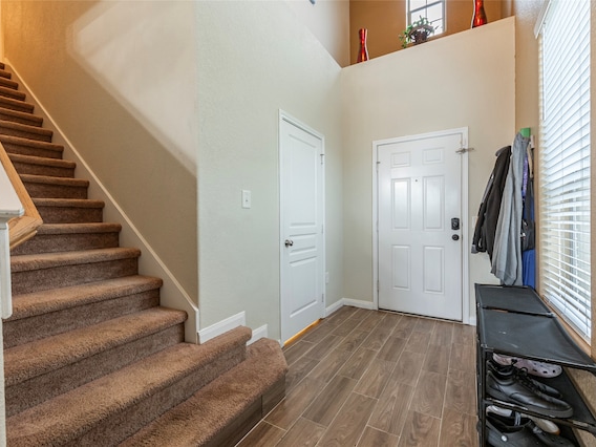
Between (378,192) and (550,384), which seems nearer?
(550,384)

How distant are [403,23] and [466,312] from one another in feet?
13.1

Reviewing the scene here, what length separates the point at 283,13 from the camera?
2.68 metres

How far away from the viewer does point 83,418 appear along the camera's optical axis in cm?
114

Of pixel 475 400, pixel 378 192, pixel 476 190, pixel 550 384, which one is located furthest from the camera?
pixel 378 192

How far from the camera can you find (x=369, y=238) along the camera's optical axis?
3.58m

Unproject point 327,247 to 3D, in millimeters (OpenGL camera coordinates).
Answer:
(352, -276, -3414)

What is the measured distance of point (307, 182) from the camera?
3053mm

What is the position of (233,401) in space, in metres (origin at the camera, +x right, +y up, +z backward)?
(-0.34, -0.93, -1.53)

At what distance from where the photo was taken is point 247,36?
7.41 ft

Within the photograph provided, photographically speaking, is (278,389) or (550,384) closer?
(550,384)

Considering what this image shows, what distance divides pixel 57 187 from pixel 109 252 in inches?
34.2

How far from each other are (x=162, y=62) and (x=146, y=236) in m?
1.20

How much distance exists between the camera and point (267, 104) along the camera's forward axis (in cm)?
247

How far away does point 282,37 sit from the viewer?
2.69 metres

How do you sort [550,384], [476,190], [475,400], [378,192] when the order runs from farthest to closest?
[378,192] > [476,190] > [475,400] > [550,384]

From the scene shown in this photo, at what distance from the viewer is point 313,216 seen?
312 cm

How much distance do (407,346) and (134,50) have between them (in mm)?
3219

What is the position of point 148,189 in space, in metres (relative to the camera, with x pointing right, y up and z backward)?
(-1.05, 0.24, -2.08)

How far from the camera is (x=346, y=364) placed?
2.28 metres

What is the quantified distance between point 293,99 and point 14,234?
2.42 meters

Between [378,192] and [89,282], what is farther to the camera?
[378,192]

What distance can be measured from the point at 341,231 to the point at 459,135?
1680mm
